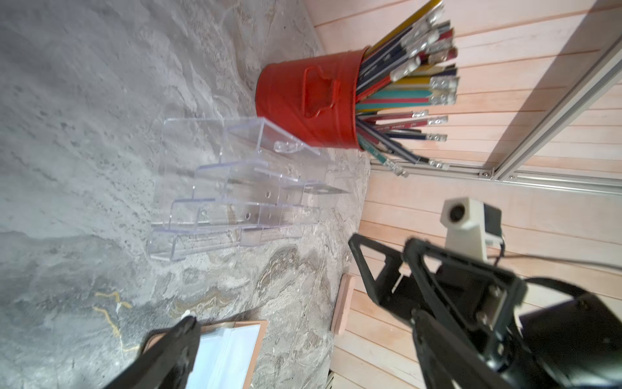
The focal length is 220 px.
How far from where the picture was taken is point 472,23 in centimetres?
31.3

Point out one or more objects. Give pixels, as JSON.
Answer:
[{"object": "clear acrylic rack", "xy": [235, 192]}]

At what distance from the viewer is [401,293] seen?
25.0 cm

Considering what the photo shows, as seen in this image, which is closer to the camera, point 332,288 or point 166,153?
point 166,153

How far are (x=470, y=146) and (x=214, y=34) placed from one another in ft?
2.251

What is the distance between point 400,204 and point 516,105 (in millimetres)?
413

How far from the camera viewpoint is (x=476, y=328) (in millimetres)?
148

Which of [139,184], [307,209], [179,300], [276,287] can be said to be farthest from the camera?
[307,209]

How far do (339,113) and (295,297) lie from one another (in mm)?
328

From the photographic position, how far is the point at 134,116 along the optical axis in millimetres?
151

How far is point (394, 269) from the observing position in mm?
268

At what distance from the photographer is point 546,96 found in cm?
39.9

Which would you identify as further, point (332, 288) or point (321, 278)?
point (332, 288)

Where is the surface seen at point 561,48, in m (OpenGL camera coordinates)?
(0.375, 0.208, -0.318)

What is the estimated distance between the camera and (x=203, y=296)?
0.225 metres

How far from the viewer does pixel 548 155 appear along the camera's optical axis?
54.2 cm

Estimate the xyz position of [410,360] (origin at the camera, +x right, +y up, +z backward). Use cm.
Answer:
(34.1, -47.9, -69.9)

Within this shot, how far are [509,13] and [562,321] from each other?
1.148ft
